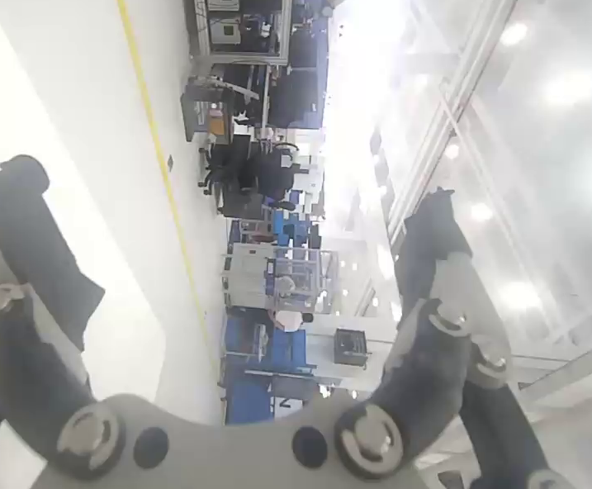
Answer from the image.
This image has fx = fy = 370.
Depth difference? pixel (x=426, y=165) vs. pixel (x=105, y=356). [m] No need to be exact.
Pixel (x=426, y=165) is 4.5 m farther back.
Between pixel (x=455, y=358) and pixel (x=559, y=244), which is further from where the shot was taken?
Pixel (x=559, y=244), I'd say.
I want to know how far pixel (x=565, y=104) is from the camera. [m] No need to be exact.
Pixel (x=565, y=104) sits about 3.7 m away.
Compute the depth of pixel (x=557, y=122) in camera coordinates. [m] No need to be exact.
Looks like 3.8 m.
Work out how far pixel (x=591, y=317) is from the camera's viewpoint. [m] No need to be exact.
I'd estimate 3.7 m.
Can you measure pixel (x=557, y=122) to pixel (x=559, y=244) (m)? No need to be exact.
My estimate is 1.2 m.
